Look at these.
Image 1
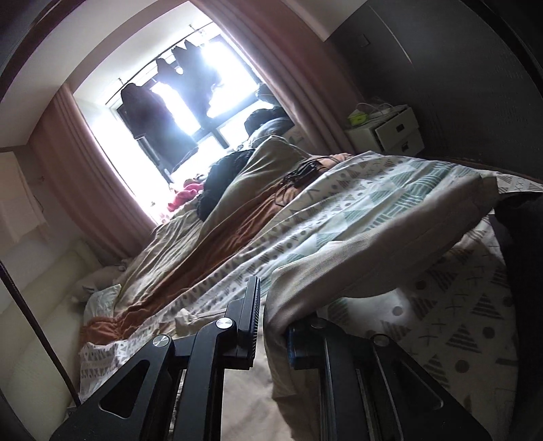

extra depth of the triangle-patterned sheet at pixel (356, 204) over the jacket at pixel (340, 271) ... 341 mm
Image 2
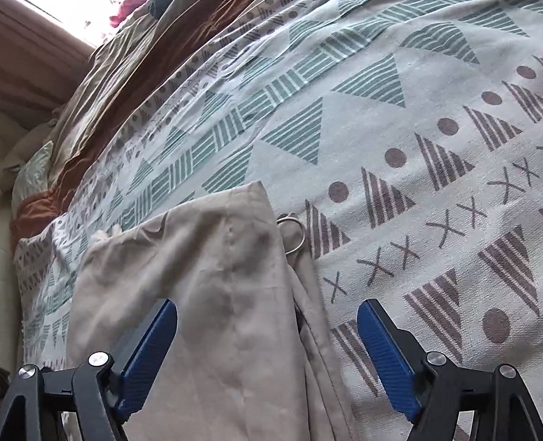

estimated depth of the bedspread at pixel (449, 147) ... 158 mm
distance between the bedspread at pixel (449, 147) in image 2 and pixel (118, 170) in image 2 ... 574 mm
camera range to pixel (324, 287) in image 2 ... 176 mm
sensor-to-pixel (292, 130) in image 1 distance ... 1390 mm
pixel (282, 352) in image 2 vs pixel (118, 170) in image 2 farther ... pixel (118, 170) in image 2
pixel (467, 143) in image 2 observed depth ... 150 mm
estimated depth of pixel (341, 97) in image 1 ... 1244 mm
